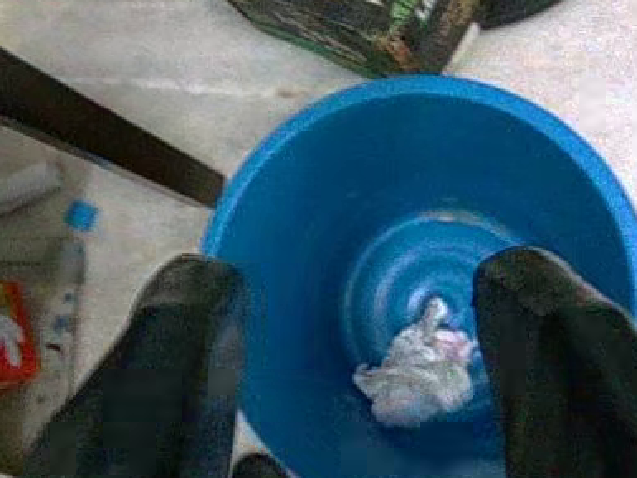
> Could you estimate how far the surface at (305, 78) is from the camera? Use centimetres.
~68 centimetres.
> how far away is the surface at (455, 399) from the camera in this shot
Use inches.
~23 inches.
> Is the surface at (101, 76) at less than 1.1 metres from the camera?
Yep.
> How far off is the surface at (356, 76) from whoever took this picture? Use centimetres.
~66 centimetres.
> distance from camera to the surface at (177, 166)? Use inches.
~24 inches.
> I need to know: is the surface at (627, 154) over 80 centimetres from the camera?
Nope.
